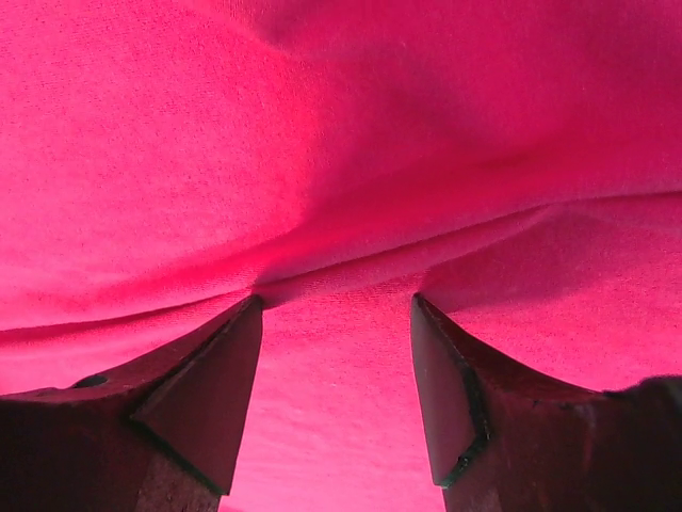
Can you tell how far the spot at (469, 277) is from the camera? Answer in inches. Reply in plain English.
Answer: From where the picture was taken, the spot at (469, 277) is about 5.3 in away.
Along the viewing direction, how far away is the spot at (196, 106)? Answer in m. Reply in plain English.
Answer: The spot at (196, 106) is at a depth of 0.120 m.
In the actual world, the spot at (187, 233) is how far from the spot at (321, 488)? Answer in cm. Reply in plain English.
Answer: The distance separating the spot at (187, 233) and the spot at (321, 488) is roughly 21.1 cm.
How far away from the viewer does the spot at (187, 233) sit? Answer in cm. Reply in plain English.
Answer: From the lens, the spot at (187, 233) is about 15.3 cm away.
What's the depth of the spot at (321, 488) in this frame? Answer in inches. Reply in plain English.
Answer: The camera sees the spot at (321, 488) at a depth of 11.0 in.
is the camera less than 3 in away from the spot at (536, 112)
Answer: Nope.
